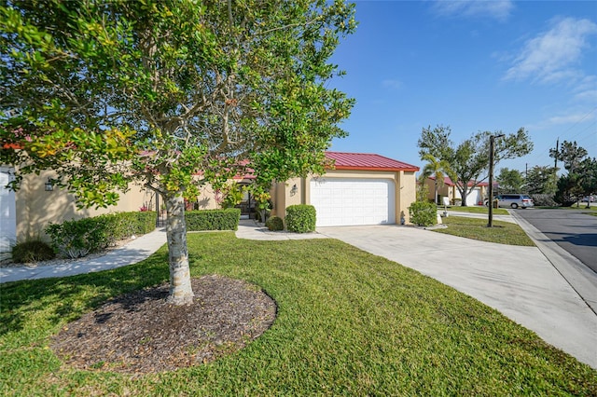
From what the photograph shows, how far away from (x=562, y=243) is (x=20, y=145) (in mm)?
14227

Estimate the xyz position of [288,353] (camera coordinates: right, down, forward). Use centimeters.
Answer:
(-11, 175, 292)

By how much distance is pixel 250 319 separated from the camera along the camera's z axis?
3.67 metres

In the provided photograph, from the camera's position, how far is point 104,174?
105 inches

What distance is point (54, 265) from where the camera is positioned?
665 centimetres

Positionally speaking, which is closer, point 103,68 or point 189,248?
point 103,68

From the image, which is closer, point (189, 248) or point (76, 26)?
point (76, 26)

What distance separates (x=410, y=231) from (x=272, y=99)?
10.2 metres

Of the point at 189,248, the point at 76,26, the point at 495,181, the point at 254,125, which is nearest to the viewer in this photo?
the point at 76,26

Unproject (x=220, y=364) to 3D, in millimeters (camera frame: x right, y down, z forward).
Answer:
(-830, 1775, 2768)

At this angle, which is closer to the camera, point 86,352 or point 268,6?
point 86,352

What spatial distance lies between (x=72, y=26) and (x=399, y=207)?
45.8 feet

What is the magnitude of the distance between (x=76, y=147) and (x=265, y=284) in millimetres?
3592

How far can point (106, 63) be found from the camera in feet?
7.45

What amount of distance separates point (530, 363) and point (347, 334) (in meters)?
1.93

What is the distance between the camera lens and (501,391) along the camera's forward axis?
243 cm

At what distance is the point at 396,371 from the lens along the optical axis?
2.67 meters

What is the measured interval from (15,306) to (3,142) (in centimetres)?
329

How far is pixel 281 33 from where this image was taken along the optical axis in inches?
145

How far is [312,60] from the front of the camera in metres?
4.02

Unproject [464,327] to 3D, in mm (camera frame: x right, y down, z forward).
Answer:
(2223, 1735, 3486)

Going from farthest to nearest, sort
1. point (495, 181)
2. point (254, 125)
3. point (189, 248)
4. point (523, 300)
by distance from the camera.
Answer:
point (495, 181) → point (189, 248) → point (523, 300) → point (254, 125)

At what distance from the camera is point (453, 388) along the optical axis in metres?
2.46
